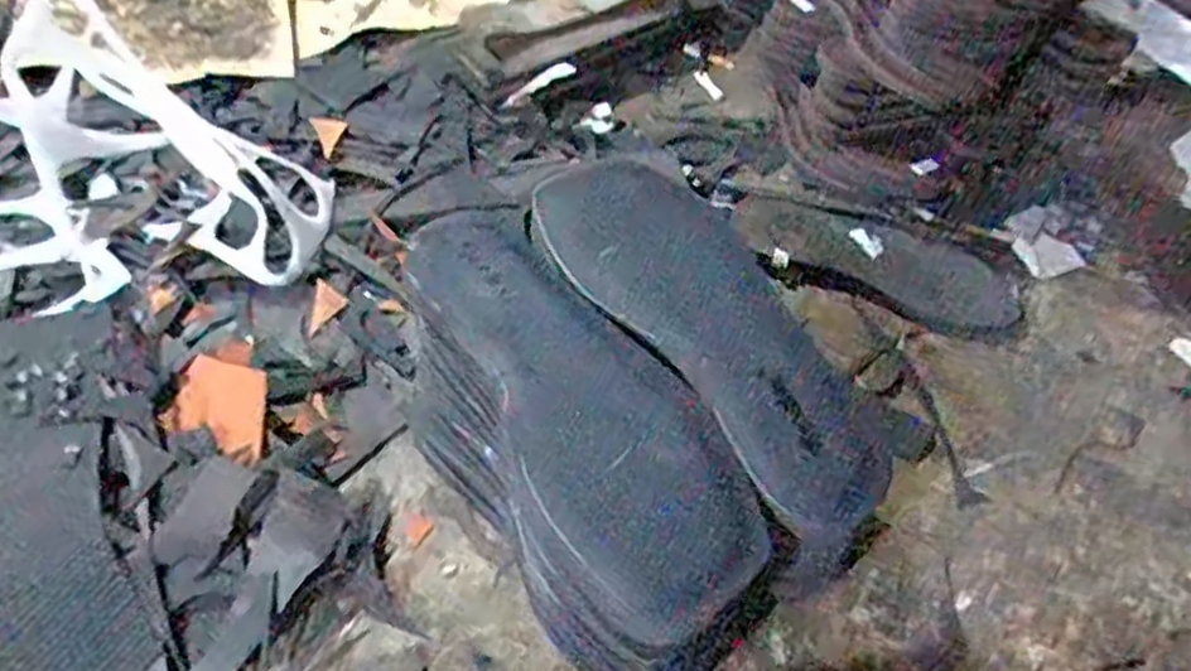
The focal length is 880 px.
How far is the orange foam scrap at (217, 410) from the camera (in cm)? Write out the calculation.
Edges: (160, 415), (259, 458)
Real size: about 7.3 cm
Size in the image = sqrt((259 - 160)^2 + (458 - 415)^2) = 108 px
Distance from the camera = focal length * real size / size in the image = 880 * 7.3 / 108 = 59.5 cm
